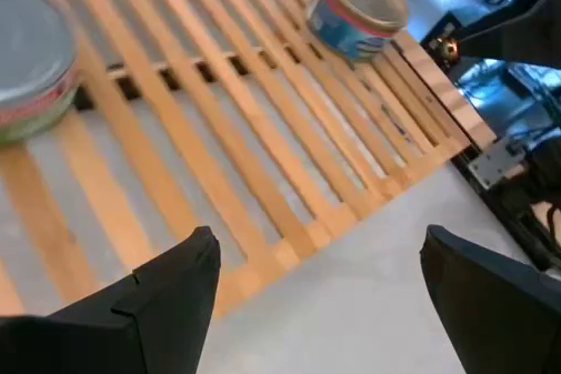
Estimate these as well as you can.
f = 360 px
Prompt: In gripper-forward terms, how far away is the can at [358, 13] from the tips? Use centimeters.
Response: around 22 centimeters

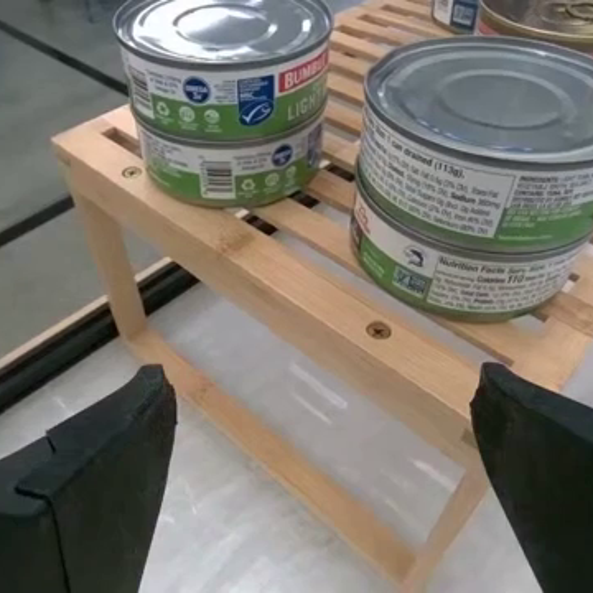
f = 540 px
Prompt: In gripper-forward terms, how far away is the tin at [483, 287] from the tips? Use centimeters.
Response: around 7 centimeters

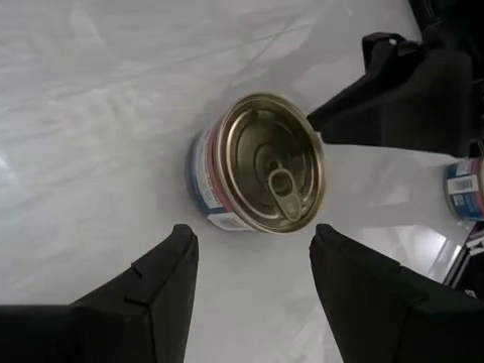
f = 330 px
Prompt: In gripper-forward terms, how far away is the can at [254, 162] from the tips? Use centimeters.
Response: around 8 centimeters

